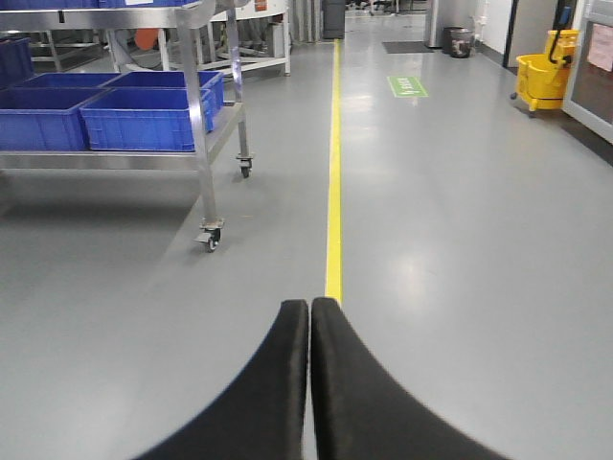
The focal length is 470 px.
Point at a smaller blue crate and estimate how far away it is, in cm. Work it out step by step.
Location: (130, 119)
Opposite edges: (84, 119), (189, 119)
Size in pixels = 189 − 84 = 105 px
Physical size ≈ 39.6 cm
Depth = focal length × physical size / size in pixels = 470 × 39.6 / 105 = 177.3 cm
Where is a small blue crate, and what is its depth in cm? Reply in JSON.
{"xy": [39, 119], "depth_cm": 176.3}
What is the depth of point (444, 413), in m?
1.172
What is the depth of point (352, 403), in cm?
7.2
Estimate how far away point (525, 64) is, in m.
3.261
